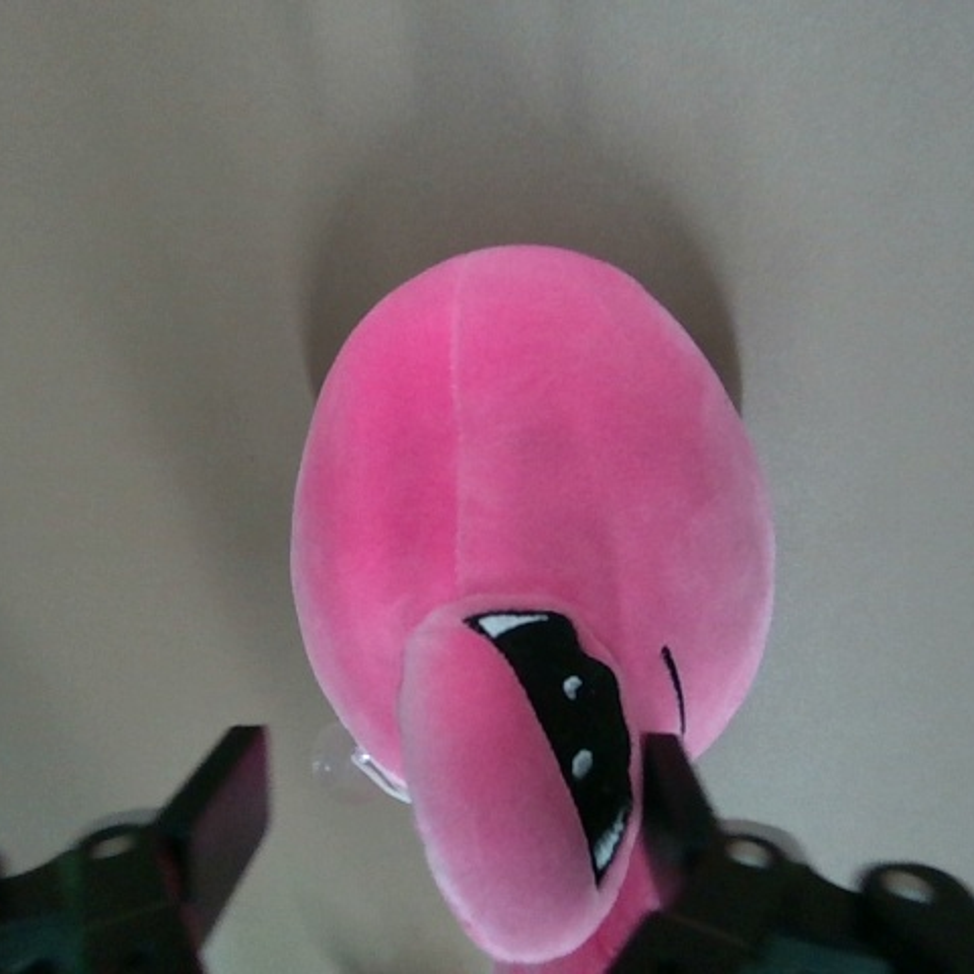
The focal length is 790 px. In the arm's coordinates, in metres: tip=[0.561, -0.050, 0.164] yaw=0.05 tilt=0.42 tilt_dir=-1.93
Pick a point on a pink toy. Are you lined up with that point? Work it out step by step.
Pink toy: at (534, 522)
Spot straight below the gripper: (544, 483)
Offset right in the image ≈ 0.012 m
Offset up in the image ≈ 0.048 m (as if seen from straight overhead; perspective puts the point's pixel below the landing spot)
Image right, in the arm's axes = (cos(yaw), sin(yaw)) = (cos(0.05), sin(0.05)) = (0.999, 0.050)
Image up, in the arm's axes = (-sin(yaw), cos(yaw)) = (-0.050, 0.999)
Move = offset right * image right + offset up * image up = 0.012 * (0.999, 0.050) + 0.048 * (-0.050, 0.999) = (0.010, 0.049) m
Target = tip + move = (0.561, -0.050) + (0.010, 0.049) = (0.571, -0.001) m
Length of the move = sqrt(0.010^2 + 0.049^2) = 0.050 m
Lined up (within 0.02 m)? 0.050 >= 0.02, so no
